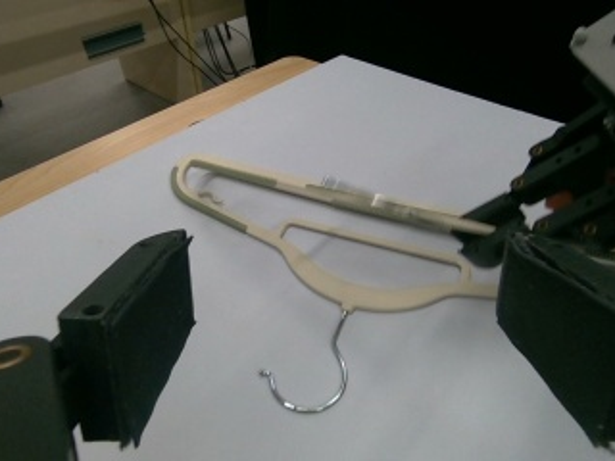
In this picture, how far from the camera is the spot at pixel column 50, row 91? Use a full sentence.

Seen from the camera, the spot at pixel column 50, row 91 lies at a depth of 190.2 cm.

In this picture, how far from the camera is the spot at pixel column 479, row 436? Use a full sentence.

Seen from the camera, the spot at pixel column 479, row 436 lies at a depth of 22.8 cm.

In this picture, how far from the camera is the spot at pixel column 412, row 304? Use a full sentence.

Seen from the camera, the spot at pixel column 412, row 304 lies at a depth of 29.0 cm.

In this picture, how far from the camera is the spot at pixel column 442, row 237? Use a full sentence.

Seen from the camera, the spot at pixel column 442, row 237 lies at a depth of 34.2 cm.

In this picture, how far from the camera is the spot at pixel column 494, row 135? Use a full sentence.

Seen from the camera, the spot at pixel column 494, row 135 lies at a depth of 45.4 cm.

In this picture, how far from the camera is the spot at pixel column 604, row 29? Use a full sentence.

Seen from the camera, the spot at pixel column 604, row 29 lies at a depth of 19.3 cm.

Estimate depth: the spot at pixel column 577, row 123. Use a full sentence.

From the viewpoint of this photo, the spot at pixel column 577, row 123 is 23.6 cm away.

